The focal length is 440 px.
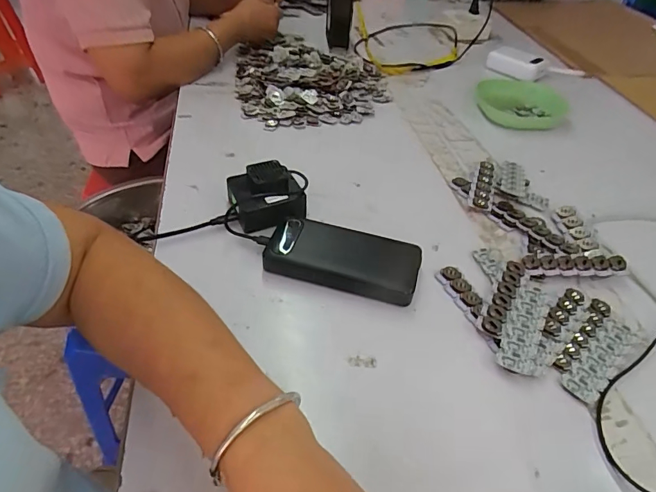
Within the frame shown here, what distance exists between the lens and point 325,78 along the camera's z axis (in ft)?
2.486

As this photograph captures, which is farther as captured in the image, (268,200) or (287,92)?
(287,92)

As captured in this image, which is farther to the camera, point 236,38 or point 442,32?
point 442,32

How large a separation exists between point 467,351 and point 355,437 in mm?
129

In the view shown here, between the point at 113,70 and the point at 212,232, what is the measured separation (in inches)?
15.87

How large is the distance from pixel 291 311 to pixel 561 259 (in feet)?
0.985

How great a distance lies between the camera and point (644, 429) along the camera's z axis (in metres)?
0.361

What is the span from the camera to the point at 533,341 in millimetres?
399

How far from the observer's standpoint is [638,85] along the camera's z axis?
1.032 meters

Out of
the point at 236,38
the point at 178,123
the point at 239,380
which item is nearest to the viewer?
the point at 239,380

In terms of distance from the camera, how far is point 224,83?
2.478ft

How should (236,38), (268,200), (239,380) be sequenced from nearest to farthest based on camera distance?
1. (239,380)
2. (268,200)
3. (236,38)

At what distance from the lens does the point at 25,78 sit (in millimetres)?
2259

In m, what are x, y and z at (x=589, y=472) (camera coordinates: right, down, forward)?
(0.195, 0.169, 0.326)

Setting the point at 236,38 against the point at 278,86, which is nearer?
the point at 278,86

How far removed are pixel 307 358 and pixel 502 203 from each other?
1.089ft

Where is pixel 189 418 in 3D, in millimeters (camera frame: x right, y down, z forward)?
(-76, 94, 238)

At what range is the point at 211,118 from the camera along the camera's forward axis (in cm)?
67.7

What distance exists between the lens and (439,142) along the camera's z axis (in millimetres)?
674

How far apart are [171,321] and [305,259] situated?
197mm

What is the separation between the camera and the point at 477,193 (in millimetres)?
565

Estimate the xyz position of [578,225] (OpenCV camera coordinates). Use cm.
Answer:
(29.9, -2.4, 52.1)

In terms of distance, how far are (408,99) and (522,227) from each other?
14.13 inches
